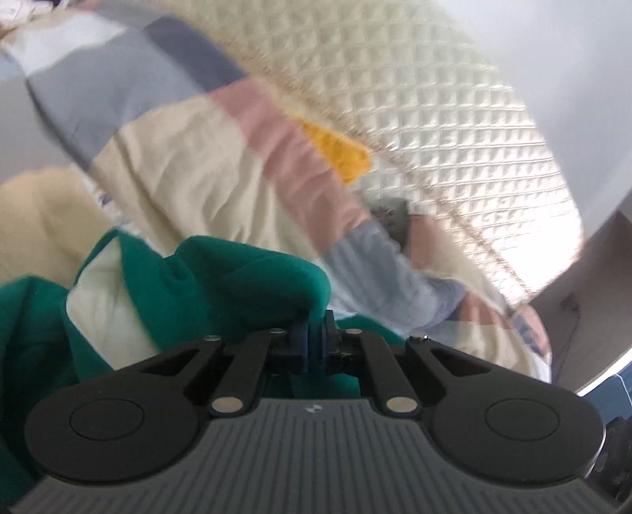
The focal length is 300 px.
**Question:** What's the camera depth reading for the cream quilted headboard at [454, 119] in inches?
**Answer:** Looks like 27.5in.

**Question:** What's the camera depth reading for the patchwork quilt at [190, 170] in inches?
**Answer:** Looks like 12.2in.

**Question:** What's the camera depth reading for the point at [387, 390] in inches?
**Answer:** Looks like 2.6in.

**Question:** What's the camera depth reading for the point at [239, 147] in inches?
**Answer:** Looks like 13.8in.

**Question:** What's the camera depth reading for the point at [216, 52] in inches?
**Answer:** Looks like 14.5in.

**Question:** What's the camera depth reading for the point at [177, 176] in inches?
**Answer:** Looks like 11.8in.

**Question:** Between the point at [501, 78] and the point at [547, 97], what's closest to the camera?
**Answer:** The point at [501, 78], I think.

